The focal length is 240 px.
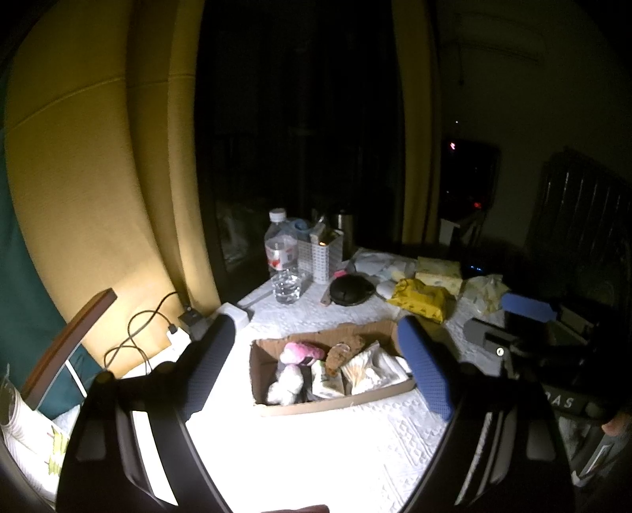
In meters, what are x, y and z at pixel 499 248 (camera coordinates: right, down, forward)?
(1.657, -0.058, 1.693)

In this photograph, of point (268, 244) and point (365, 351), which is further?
point (268, 244)

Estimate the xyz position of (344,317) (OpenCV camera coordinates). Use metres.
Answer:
(0.068, 0.140, 0.520)

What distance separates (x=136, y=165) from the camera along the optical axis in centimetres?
25.2

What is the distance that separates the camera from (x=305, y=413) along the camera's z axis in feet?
1.064

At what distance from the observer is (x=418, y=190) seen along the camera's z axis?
2.806 feet

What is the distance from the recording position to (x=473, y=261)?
1878 millimetres

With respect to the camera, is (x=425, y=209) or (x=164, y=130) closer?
(x=164, y=130)

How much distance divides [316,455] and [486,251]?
2198 millimetres

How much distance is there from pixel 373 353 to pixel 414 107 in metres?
0.807

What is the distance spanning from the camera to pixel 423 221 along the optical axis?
94.0cm

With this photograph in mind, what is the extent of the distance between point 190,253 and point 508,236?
7.494 ft

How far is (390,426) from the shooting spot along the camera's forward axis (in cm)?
29.3

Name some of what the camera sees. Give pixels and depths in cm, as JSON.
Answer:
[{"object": "brown plush", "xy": [343, 352], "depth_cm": 36.7}, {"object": "low cardboard box", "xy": [336, 405], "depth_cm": 31.0}, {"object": "pink plush toy", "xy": [300, 352], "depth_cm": 36.5}, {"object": "white plush", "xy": [286, 385], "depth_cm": 32.3}]

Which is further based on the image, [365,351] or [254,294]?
[254,294]

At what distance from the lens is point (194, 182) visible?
0.329 m

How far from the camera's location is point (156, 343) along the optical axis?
1.227ft

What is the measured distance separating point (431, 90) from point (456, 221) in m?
0.684
